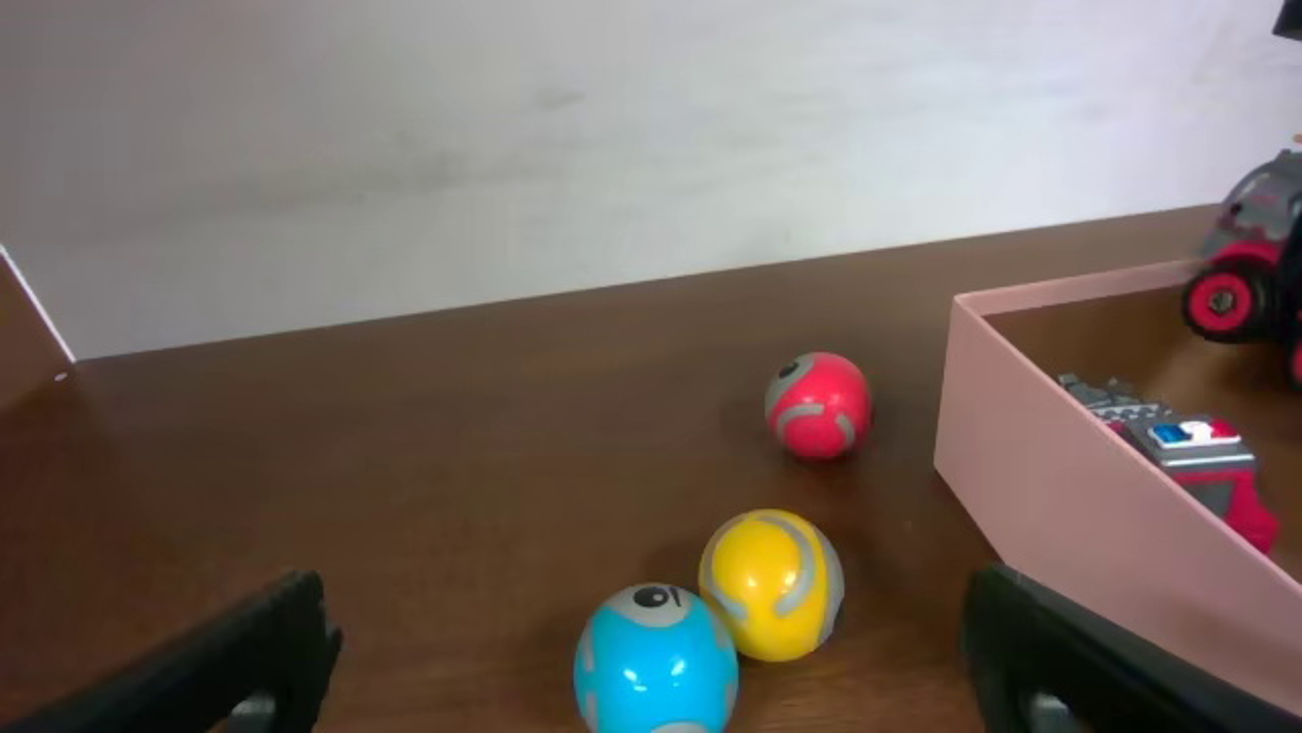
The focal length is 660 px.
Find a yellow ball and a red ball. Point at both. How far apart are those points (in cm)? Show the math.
Yellow ball: pixel (770, 562), depth: about 25.0 cm
Red ball: pixel (816, 400), depth: about 34.9 cm
Offset in the image plane: about 7.1 cm
Depth offset = 34.9 - 25.0 = 9.9 cm
Total distance = sqrt(offset in the image plane^2 + depth offset^2) = sqrt(7.1^2 + 9.9^2) = 12.2 cm
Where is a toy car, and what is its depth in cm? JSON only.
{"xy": [1241, 302], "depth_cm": 26.2}
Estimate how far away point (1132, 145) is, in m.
0.583
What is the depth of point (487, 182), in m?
0.574
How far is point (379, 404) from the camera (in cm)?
49.4
